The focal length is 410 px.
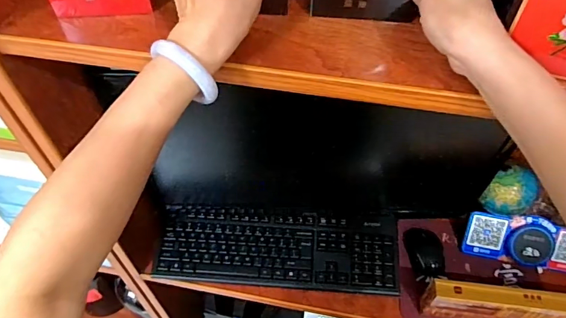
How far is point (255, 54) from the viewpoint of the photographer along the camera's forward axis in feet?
1.128

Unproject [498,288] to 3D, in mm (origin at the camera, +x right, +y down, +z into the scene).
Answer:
(338, 203, 643)

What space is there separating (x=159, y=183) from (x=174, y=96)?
519 millimetres

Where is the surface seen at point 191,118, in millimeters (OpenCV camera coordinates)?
(-179, -78, 802)

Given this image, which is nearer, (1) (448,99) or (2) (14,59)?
(1) (448,99)

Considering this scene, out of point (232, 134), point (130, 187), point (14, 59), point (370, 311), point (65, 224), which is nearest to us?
point (65, 224)

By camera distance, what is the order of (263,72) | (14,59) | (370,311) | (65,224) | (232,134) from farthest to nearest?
(232,134) → (370,311) → (14,59) → (263,72) → (65,224)

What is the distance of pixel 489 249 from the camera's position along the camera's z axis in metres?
0.756

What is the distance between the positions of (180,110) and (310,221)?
0.495 m

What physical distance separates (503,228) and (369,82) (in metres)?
0.561

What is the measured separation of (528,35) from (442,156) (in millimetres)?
440

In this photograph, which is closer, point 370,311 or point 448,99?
point 448,99

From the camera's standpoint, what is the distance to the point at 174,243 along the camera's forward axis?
0.749m

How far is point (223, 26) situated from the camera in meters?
0.301

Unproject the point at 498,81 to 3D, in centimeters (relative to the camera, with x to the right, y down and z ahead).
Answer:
(14.8, -5.3, 28.2)

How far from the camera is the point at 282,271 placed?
72.9 cm

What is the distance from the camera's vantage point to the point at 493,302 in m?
0.632

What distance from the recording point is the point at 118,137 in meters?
0.282

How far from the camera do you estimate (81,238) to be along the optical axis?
0.917 feet

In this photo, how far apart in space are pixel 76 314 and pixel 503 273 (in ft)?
2.350

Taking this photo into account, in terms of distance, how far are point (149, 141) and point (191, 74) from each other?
5.8 cm

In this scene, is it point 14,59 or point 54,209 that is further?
point 14,59

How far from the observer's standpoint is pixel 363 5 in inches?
14.67
